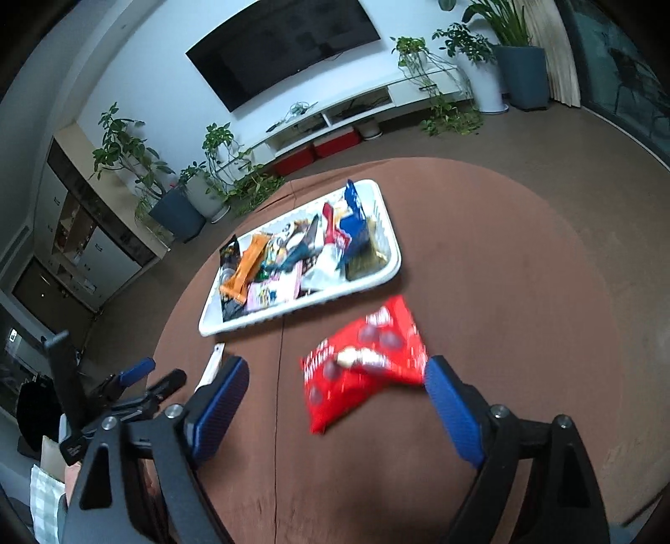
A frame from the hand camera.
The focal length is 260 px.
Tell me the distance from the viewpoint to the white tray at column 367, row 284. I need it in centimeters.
~21.9 cm.
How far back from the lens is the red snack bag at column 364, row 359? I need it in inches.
~6.3 in.
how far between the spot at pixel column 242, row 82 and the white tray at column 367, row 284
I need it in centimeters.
~207.5 cm.
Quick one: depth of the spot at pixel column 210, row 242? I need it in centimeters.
~183.1 cm.
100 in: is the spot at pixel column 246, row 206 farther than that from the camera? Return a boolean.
False
